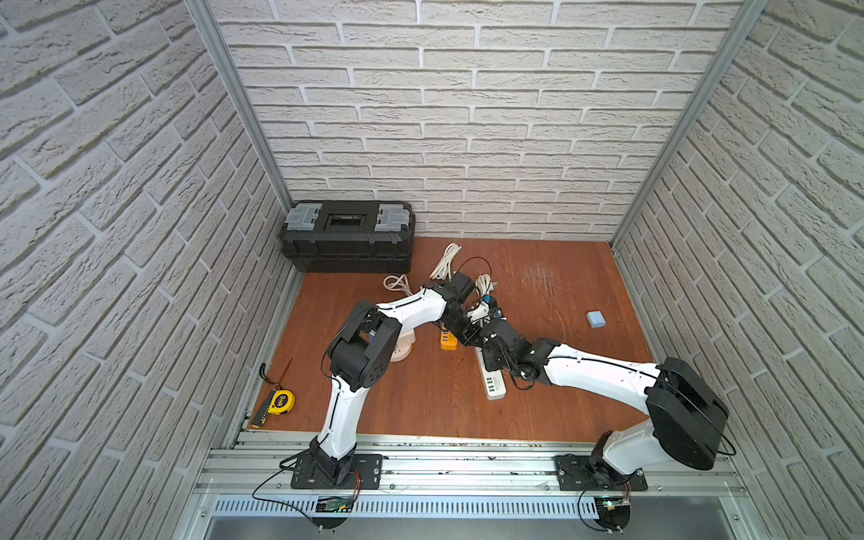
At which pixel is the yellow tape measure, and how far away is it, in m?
(278, 402), 0.835 m
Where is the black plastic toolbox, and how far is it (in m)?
(316, 236), 1.005 m
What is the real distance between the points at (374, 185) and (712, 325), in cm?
104.0
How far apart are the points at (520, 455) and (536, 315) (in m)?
0.407
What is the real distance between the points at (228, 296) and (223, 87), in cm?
52.3
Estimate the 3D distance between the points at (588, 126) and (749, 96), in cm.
33.9
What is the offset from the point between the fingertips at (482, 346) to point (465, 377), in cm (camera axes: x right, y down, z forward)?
-4.8, 8.1, -2.2
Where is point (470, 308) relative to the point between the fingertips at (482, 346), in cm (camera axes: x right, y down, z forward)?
-3.8, -11.5, -6.8
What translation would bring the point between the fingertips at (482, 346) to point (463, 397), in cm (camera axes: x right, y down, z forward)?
-5.6, 12.4, -5.4
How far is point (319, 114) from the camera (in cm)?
90.3
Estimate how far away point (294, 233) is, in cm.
100.4
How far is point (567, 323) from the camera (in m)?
1.016
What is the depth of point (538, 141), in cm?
96.8
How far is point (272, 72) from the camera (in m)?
0.823
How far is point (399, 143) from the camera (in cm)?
97.7
